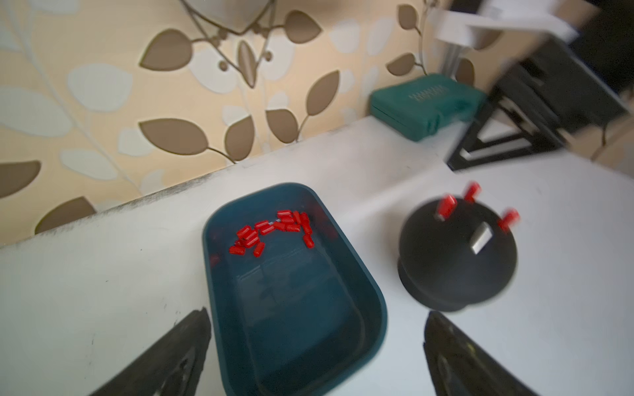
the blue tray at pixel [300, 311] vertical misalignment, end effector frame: Down by 160 mm
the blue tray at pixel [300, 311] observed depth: 281 mm
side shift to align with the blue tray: Left by 20 mm
